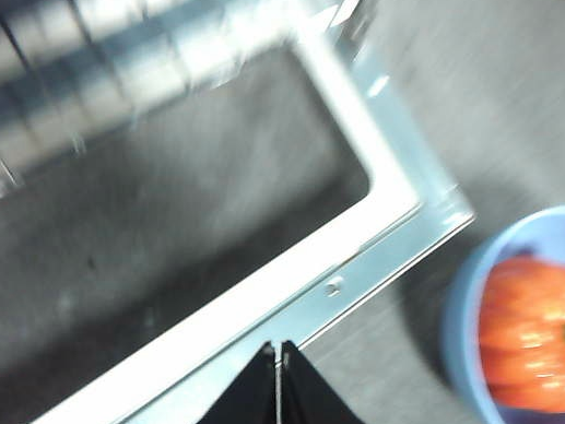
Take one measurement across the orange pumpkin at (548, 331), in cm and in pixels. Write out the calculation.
Actual size ~ 7.7 cm
Edges: (545, 411), (552, 263)
Apparent size = sqrt((552 - 545)**2 + (411 - 263)**2) = 148 px
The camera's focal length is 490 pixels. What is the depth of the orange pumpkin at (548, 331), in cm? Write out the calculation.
Depth = focal length * actual size / apparent size = 490 * 7.7 / 148 = 25.5 cm
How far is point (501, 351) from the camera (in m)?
0.256
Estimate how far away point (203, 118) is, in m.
0.269
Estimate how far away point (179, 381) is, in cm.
21.3
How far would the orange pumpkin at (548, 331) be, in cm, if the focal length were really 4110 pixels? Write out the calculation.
Depth = focal length * actual size / apparent size = 4110 * 7.7 / 148 = 213.8 cm
